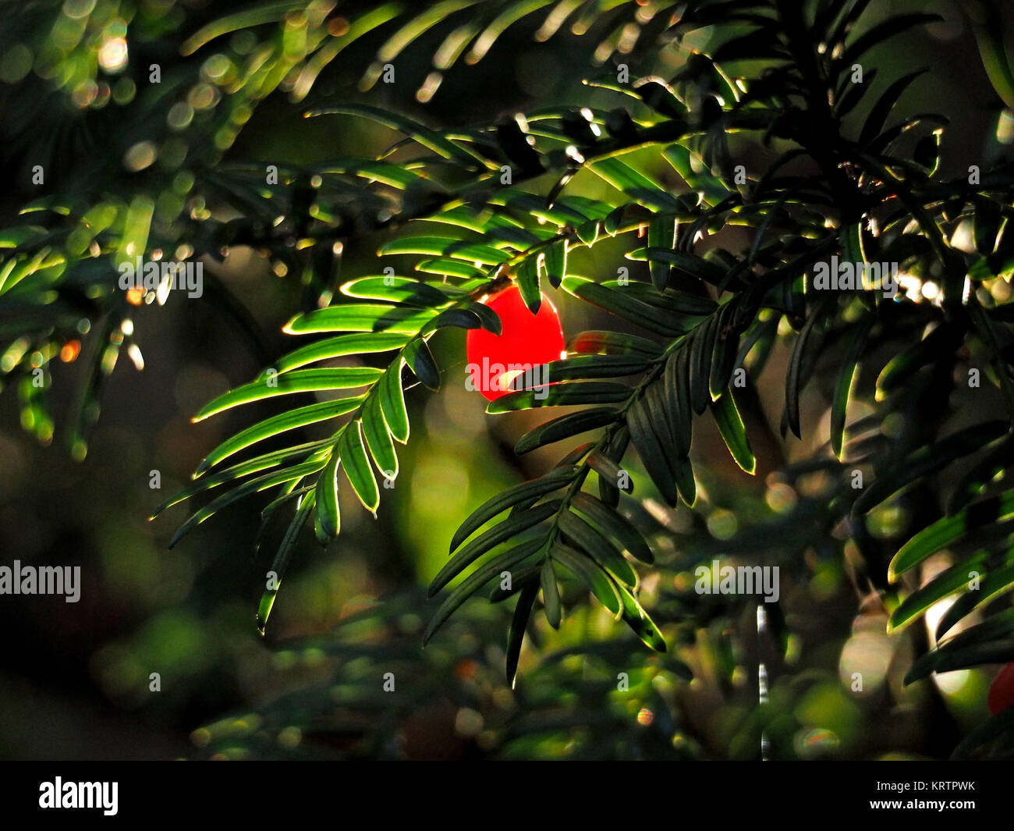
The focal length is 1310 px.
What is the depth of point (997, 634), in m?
0.084
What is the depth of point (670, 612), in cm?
12.7
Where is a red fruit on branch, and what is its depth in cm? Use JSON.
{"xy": [513, 344], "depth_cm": 11.1}
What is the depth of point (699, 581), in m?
0.131
